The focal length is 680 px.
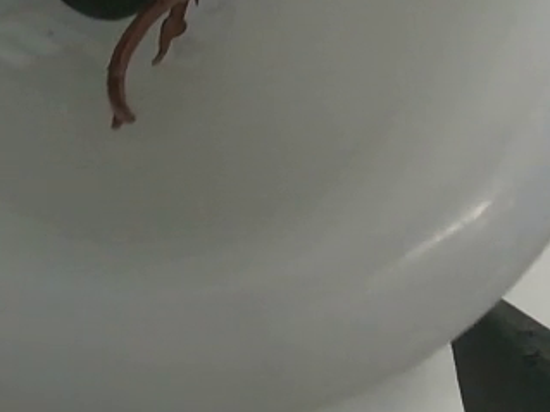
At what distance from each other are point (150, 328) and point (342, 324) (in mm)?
14

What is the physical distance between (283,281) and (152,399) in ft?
0.043

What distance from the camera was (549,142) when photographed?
0.168 ft

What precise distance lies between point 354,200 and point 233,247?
10mm

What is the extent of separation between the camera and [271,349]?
0.166ft

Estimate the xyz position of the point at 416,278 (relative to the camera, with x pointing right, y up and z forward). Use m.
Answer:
(0.011, -0.006, 0.051)

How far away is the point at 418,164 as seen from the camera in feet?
0.175

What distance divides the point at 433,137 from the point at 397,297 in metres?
0.013

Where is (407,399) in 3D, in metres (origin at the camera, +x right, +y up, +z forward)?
(0.032, -0.047, 0.163)

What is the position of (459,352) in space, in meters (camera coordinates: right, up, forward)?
(0.039, -0.031, 0.141)

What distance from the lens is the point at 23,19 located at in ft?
0.440

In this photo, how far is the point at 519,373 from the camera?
99 mm

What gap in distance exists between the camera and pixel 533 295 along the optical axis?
0.165 metres

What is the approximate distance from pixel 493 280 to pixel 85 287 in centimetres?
3.2

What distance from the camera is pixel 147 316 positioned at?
50 millimetres

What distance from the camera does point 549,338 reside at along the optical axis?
10.4cm

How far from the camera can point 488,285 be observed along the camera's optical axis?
5.4 centimetres
